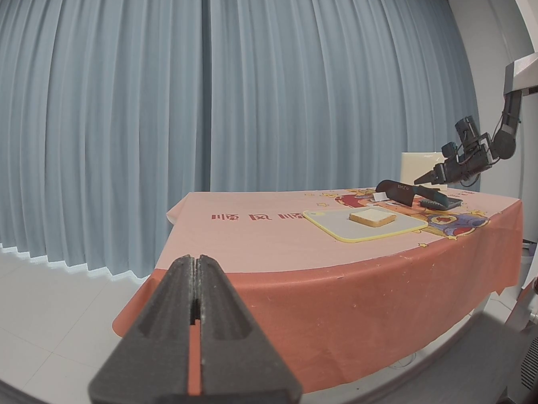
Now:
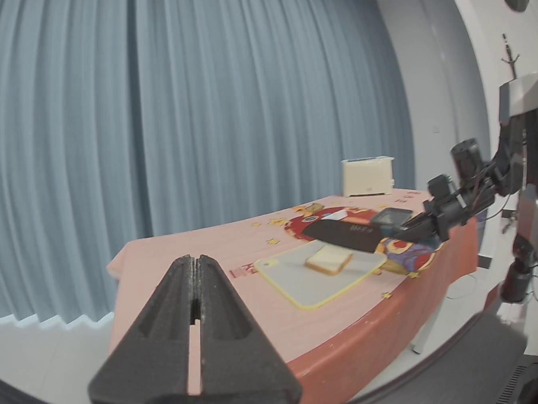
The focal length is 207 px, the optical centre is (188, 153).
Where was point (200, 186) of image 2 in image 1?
[259, 165]
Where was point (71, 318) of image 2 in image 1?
[119, 270]
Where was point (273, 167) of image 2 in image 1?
[332, 157]
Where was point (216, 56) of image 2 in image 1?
[284, 43]
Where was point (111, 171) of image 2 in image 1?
[179, 140]
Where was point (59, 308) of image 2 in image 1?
[110, 259]
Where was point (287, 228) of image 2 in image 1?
[338, 199]
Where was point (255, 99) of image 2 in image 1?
[320, 88]
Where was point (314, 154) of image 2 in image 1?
[376, 150]
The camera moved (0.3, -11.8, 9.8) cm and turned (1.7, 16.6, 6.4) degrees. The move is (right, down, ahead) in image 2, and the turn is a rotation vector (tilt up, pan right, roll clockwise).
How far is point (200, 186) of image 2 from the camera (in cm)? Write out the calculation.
Match in image 1: (259, 165)
Lens distortion: small
With the camera's turn undone = (259, 165) rotated by (-1.7, -16.6, -6.4) degrees = (198, 166)
Shift in y = 166 − 186 = -20 px
Pixels from centre = 166 − 153 = 13 px
Depth = (focal length × move down − pixels from centre × move ahead) ÷ shift = (207 × (-11.8) − 13 × 9.8) ÷ (-20) = (-2442.6 − 127.4) ÷ (-20) = -2570 ÷ (-20) = 128.5 cm
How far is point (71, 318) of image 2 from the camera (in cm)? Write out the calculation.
Match in image 1: (119, 270)
Lens distortion: too large to triangulate
Depth ≈ 103.8 cm
